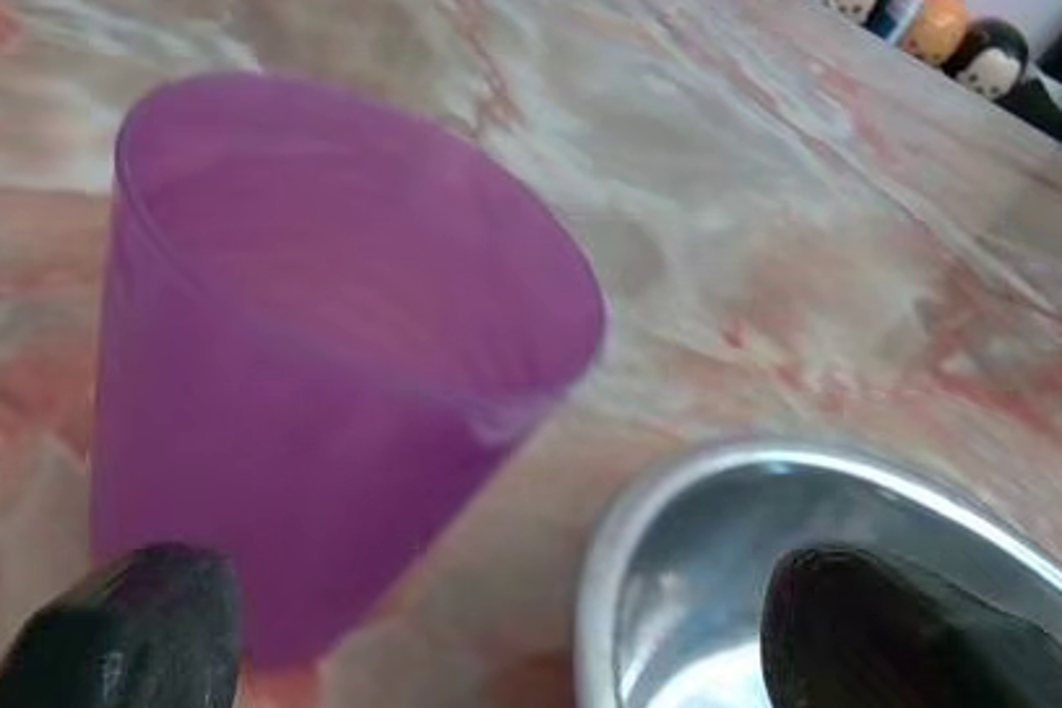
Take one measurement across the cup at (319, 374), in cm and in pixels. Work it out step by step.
True span: about 6.1 cm
Edge pixels: (113, 236), (480, 483)
Span in the image = sqrt((480 - 113)^2 + (483 - 236)^2) = 442 px
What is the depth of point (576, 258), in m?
0.17
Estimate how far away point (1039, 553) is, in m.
0.24
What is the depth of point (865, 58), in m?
0.73
